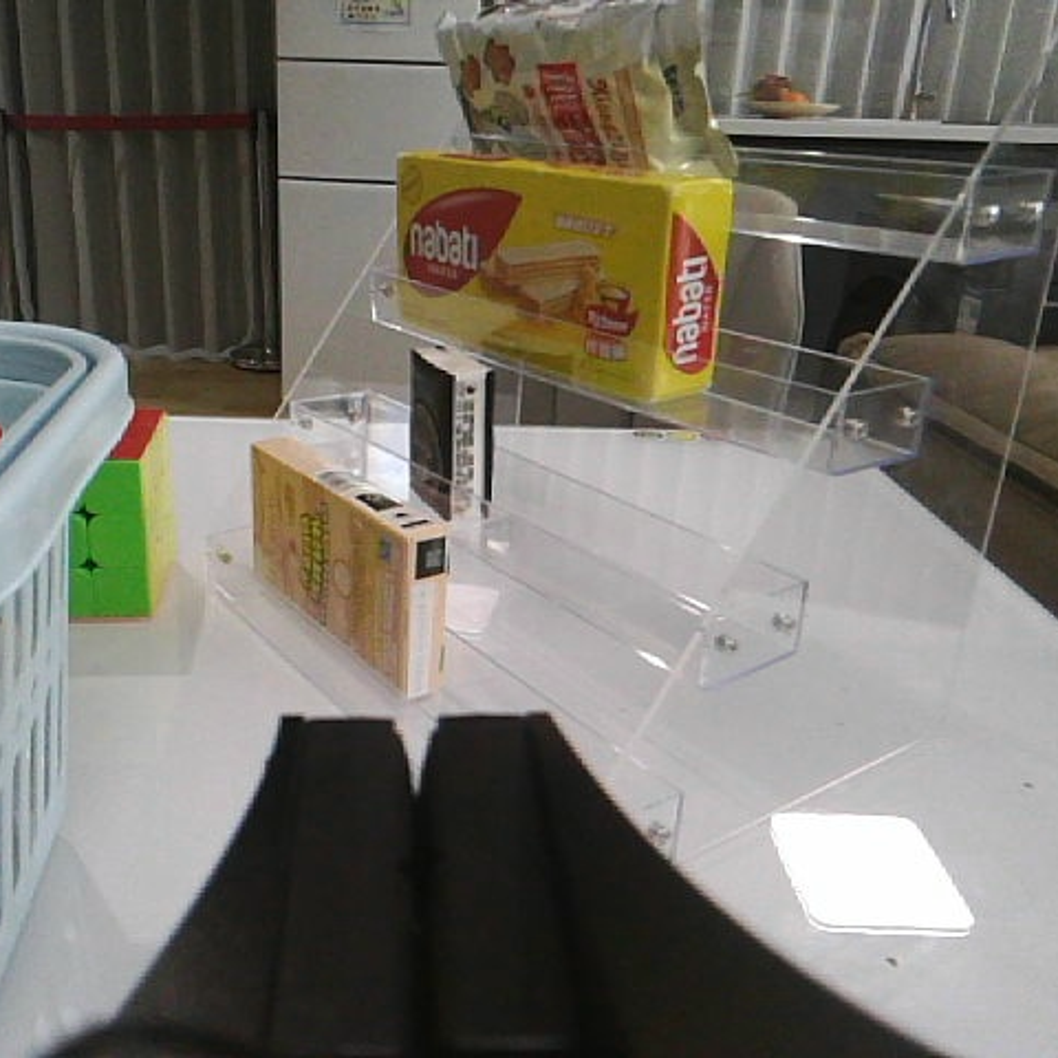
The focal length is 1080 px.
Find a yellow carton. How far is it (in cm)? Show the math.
Pixel: (571, 270)
Endpoints: (548, 372), (567, 165)
Span in pixels = sqrt((567 - 548)^2 + (372 - 165)^2) = 208 px
Physical span ≈ 9.3 cm
Depth = focal length * physical span / span in pixels = 1080 * 9.3 / 208 = 48.3 cm
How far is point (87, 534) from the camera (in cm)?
56.1
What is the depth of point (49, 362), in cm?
37.6
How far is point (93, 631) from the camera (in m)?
0.571
